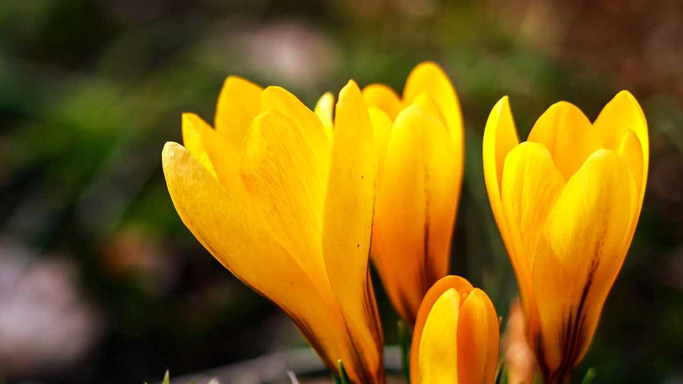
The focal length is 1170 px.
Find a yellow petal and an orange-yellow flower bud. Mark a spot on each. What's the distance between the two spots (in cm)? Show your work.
Yellow petal: at (353, 225), depth ≈ 18.1 cm
Orange-yellow flower bud: at (566, 214), depth ≈ 17.7 cm
Gap in the image plane ≈ 3.2 cm
Depth gap = 18.1 − 17.7 = 0.4 cm
Straight-line distance = √(gap in the image plane² + depth gap²) = √(3.2² + 0.4²) = 3.2 cm
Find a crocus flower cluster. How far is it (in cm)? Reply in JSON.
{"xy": [405, 223], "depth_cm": 19.6}
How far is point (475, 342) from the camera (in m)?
0.181
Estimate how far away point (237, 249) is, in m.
0.183
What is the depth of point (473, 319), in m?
0.179
